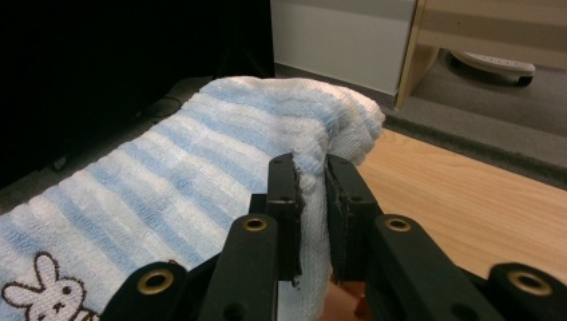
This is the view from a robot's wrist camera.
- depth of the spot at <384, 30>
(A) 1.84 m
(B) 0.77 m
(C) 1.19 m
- C
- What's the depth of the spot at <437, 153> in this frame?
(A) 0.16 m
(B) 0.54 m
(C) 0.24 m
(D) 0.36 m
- D
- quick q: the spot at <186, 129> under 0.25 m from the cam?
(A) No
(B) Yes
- B
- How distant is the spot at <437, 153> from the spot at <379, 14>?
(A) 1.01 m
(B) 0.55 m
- A
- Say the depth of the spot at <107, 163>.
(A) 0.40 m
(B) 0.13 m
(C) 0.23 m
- B
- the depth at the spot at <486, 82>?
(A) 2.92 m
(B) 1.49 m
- B
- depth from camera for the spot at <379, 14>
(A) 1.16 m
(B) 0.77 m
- A
